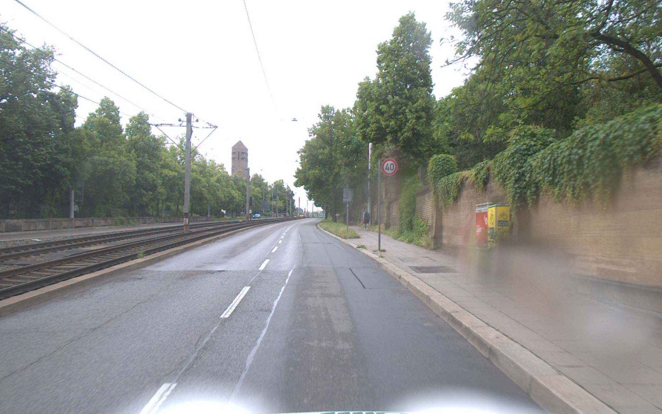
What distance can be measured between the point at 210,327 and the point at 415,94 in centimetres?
3708

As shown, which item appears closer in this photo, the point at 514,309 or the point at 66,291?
the point at 514,309

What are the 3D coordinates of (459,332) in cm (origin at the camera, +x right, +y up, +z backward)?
(159, -148, -693)

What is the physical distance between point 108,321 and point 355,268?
7698mm

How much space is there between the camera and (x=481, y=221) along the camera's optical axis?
1389 centimetres

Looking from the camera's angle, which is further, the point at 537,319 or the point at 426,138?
the point at 426,138

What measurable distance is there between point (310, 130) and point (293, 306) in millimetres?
71960

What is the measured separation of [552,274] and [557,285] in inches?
31.0

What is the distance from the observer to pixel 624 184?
789cm

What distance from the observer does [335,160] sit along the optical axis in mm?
78725

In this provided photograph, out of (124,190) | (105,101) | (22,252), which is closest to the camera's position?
(22,252)

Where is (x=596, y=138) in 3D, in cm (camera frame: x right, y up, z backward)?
(399, 98, -840)

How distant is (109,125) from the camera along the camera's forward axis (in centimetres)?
5783

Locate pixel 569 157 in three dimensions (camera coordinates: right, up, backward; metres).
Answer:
(3.94, 0.78, -9.22)

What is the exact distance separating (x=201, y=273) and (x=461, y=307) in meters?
7.14

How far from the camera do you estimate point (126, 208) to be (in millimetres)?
78018

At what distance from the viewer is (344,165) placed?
76.8 metres

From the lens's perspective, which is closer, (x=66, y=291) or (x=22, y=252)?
(x=66, y=291)

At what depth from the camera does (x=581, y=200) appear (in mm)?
9091

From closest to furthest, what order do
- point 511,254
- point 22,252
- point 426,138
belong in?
point 511,254 → point 22,252 → point 426,138

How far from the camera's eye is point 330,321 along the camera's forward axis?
7.62 m

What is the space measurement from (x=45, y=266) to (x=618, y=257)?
43.5 feet

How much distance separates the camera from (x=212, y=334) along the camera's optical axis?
6.76 m
